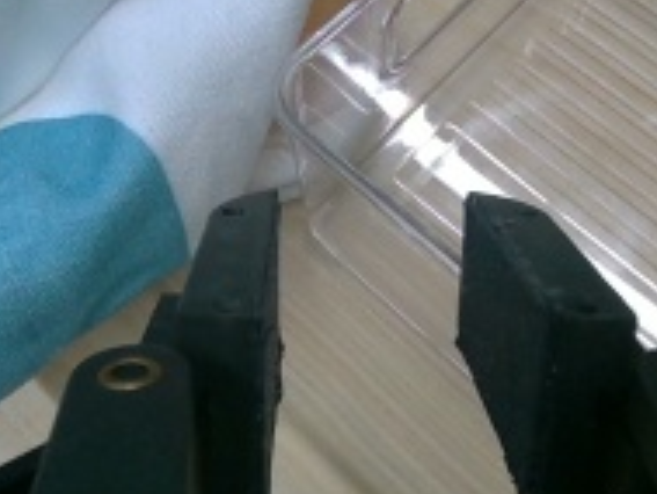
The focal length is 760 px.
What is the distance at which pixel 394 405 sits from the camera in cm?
19.7

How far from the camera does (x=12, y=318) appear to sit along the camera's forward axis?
15.1cm

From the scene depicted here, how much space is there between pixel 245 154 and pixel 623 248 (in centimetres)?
10.7

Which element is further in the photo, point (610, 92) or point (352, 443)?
point (610, 92)

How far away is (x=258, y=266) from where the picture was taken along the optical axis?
8.5 cm

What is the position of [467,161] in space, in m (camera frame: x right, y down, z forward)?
(0.040, -0.025, 0.217)

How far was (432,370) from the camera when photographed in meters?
0.200

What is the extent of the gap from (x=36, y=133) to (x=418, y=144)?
10.7 centimetres

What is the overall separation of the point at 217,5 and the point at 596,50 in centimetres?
12.6

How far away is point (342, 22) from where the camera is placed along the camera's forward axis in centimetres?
18.0

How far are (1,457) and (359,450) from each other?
0.094 m

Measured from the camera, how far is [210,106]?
15.9 centimetres

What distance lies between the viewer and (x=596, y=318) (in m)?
0.074

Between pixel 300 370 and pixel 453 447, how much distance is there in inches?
1.70

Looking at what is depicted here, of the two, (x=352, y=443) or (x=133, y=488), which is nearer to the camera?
(x=133, y=488)

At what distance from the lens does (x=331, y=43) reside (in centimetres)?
18.3

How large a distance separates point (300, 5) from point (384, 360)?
9.3 cm

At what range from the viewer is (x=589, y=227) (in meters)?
0.209

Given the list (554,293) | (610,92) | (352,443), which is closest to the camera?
(554,293)

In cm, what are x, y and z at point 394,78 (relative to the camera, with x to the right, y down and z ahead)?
(1.9, -5.0, 22.1)

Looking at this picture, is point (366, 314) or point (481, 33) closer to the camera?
point (366, 314)

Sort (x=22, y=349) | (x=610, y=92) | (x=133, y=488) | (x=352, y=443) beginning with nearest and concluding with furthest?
(x=133, y=488), (x=22, y=349), (x=352, y=443), (x=610, y=92)

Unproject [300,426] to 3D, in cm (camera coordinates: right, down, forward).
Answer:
(-0.7, 4.6, 19.7)
